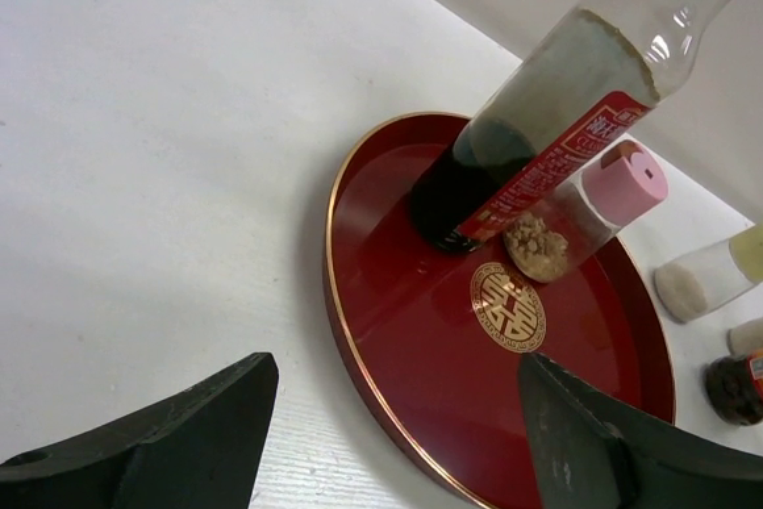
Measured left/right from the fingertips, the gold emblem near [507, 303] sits seven centimetres to the right.
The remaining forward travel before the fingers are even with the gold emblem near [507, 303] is fifteen centimetres.
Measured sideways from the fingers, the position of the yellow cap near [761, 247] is thirty centimetres to the right.
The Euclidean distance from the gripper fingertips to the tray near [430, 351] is sixteen centimetres.
